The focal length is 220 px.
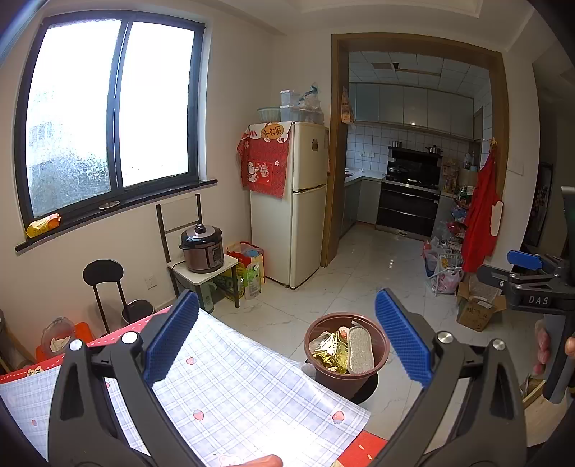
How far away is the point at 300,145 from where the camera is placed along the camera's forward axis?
1.443 meters

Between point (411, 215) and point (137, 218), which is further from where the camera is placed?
point (411, 215)

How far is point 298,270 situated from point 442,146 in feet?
9.795

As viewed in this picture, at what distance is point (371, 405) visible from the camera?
0.872 metres

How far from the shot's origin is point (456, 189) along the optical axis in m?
2.507

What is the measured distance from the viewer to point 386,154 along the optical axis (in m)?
3.276

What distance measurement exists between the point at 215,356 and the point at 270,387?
0.171m

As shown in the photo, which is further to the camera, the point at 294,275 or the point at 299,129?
the point at 294,275

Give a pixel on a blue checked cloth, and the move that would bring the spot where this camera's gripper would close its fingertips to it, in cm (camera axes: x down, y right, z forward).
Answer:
(237, 392), offset (32.6, -11.1, 25.8)

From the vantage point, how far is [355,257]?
247.1 cm

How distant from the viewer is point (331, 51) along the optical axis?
4.855 feet

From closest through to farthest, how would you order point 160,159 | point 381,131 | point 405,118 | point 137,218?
point 137,218 → point 160,159 → point 405,118 → point 381,131

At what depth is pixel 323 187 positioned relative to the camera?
6.186ft

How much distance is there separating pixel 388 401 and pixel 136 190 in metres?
2.044

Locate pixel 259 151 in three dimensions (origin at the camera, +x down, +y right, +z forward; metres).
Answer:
(-0.615, -0.219, 1.639)

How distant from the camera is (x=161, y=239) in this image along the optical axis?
137.5cm

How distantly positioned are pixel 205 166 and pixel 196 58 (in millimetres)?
948

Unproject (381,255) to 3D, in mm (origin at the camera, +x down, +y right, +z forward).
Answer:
(308, 1132, 2511)
